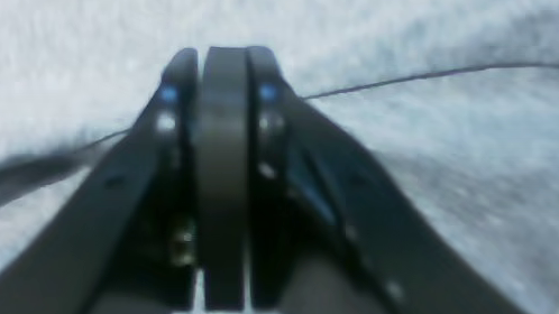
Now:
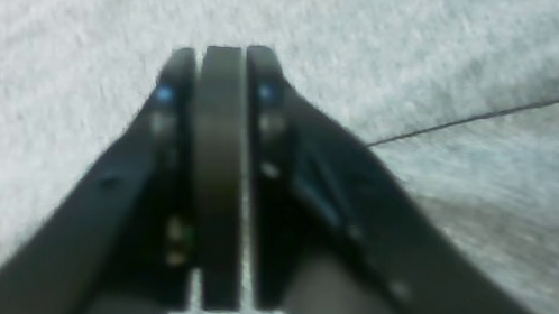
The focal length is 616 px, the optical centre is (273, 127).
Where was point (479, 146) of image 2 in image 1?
[418, 104]
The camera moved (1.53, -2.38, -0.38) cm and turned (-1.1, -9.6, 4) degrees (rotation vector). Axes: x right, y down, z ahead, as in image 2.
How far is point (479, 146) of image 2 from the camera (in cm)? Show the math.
Match in image 1: (418, 104)
Lens distortion: small
Without the rotation = (418, 104) rotated by (1.1, 9.6, -4) degrees = (530, 76)
Disparity in y = 76 - 146 = -70 px
Pixels from centre = 76 - 127 = -51 px
Depth = (focal length × move down - pixels from centre × move ahead) / disparity = (616 × (-2.38) - (-51) × (-0.38)) / (-70) = (-1466.08 - 19.38) / (-70) = -1485.46 / (-70) = 21.2 cm
